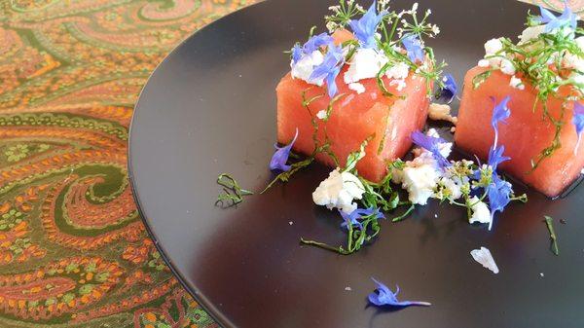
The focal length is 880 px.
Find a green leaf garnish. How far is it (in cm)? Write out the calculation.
Pixel: (552, 235)
Edge pixels: (546, 215), (556, 254)
Span in pixels = √((556 − 546)² + (254 − 215)²) = 40 px
Real span ≈ 1.4 cm
Distance from the camera = focal length × real span ÷ span in pixels = 880 × 1.4 ÷ 40 = 30.8 cm
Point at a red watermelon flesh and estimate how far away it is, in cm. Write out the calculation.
Pixel: (354, 118)
Edge pixels: (278, 114), (424, 122)
Span in pixels = √((424 − 278)² + (122 − 114)²) = 146 px
Real span ≈ 5.1 cm
Distance from the camera = focal length × real span ÷ span in pixels = 880 × 5.1 ÷ 146 = 30.7 cm
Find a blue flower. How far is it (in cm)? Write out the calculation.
Pixel: (390, 297)
Edge pixels: (369, 294), (430, 305)
Span in pixels = √((430 − 369)² + (305 − 294)²) = 62 px
Real span ≈ 1.9 cm
Distance from the camera = focal length × real span ÷ span in pixels = 880 × 1.9 ÷ 62 = 27.0 cm
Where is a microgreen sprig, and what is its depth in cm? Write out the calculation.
Pixel: (230, 192)
Edge pixels: (223, 173), (235, 204)
Span in pixels = √((235 − 223)² + (204 − 173)²) = 33 px
Real span ≈ 1.2 cm
Distance from the camera = focal length × real span ÷ span in pixels = 880 × 1.2 ÷ 33 = 32.0 cm
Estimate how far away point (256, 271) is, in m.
0.279
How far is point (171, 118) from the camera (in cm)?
33.1
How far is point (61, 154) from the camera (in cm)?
36.9
